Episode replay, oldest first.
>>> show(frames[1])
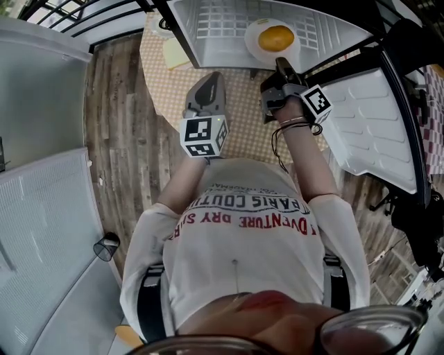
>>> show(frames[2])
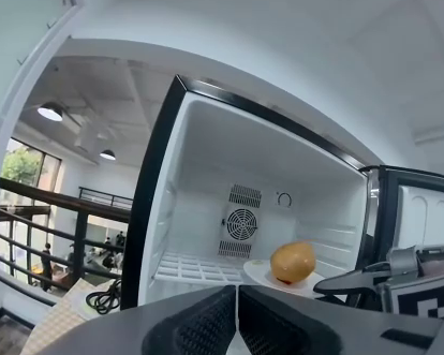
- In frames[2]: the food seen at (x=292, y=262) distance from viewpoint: 0.209 meters
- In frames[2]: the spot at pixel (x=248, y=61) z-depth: 1.263 meters
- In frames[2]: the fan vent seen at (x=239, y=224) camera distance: 0.406 meters
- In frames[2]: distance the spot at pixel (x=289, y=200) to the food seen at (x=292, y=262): 0.276 meters
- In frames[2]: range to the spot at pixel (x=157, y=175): 0.179 meters
